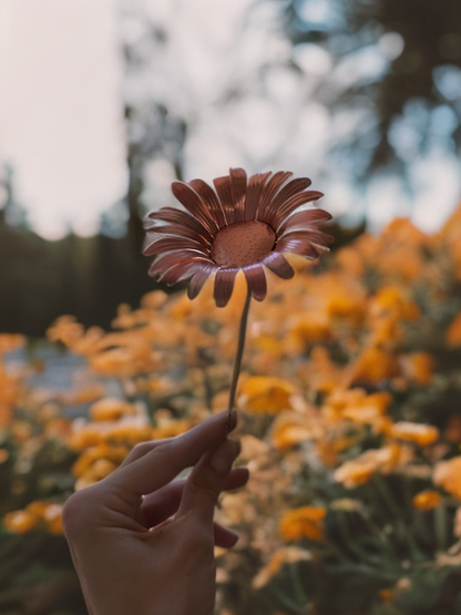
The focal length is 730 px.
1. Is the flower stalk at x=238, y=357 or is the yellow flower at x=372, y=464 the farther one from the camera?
The yellow flower.
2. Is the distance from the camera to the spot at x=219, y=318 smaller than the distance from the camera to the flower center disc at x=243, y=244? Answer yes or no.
No.
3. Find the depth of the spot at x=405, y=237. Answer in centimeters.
59.7 centimeters.
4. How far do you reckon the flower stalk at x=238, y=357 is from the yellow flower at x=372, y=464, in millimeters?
196 millimeters.
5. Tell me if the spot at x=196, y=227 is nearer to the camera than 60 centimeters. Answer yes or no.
Yes.
